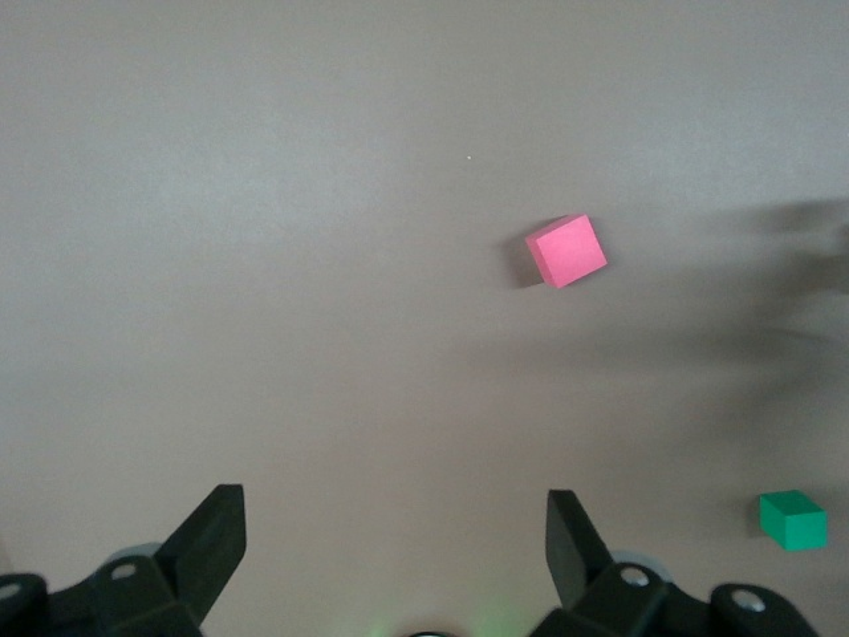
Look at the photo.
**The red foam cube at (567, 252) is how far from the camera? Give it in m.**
Somewhere near 0.546m.

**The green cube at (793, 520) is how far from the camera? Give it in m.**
Somewhere near 0.621m.

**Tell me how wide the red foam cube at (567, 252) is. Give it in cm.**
About 6.6cm.

